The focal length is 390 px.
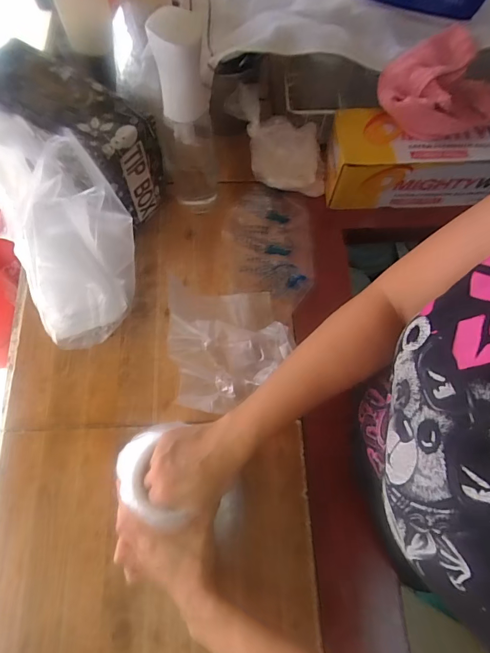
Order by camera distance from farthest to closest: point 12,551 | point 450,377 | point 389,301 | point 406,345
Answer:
point 12,551
point 389,301
point 406,345
point 450,377

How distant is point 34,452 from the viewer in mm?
504

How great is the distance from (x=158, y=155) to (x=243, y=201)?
15.6cm

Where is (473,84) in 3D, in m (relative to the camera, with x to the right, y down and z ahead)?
(0.317, -0.336, 0.548)

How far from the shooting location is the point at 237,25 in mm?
602

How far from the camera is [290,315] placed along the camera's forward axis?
1.929 ft

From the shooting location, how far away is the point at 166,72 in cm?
43.3

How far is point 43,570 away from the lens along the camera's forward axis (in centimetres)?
45.7

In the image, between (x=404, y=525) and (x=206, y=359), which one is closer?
(x=404, y=525)

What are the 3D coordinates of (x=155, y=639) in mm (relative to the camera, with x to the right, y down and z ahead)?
(-102, 356, 449)

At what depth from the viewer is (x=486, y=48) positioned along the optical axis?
0.54m

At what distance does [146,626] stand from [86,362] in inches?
12.91

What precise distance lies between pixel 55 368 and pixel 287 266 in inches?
14.47

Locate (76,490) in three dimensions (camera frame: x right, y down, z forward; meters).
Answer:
(-0.208, 0.203, 0.488)

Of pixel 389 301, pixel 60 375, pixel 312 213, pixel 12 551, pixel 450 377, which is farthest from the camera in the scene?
pixel 312 213

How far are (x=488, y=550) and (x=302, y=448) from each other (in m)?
0.32

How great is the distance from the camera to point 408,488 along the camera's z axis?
257 mm

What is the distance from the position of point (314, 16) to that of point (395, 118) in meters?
0.18

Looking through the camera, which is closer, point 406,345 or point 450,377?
point 450,377

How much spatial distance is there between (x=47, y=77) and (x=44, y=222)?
24.2 cm

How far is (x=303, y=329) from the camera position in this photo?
1.910ft

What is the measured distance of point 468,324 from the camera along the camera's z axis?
0.825 feet

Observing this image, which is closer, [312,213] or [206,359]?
[206,359]
